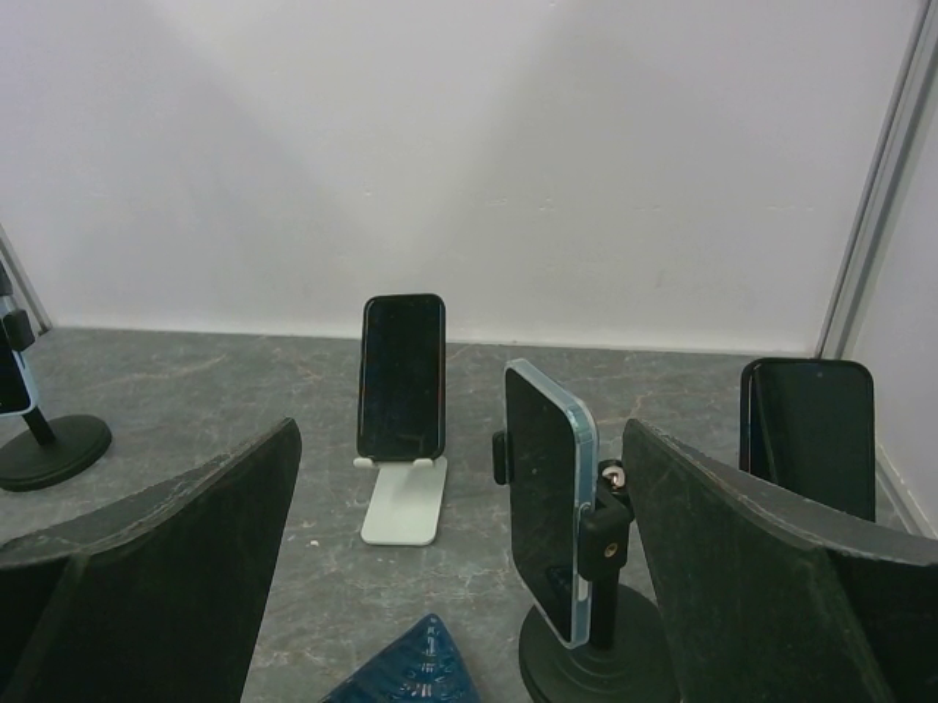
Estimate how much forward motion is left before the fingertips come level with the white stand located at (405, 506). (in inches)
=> 6.0 inches
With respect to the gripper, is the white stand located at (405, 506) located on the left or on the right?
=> left
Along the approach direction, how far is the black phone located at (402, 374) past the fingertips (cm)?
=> 23.0 centimeters
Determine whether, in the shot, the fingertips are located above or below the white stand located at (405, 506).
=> above
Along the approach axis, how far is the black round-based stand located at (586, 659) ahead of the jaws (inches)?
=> 0.4 inches
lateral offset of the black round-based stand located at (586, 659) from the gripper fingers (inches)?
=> 3.3 inches right
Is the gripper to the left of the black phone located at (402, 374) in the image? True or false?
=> false
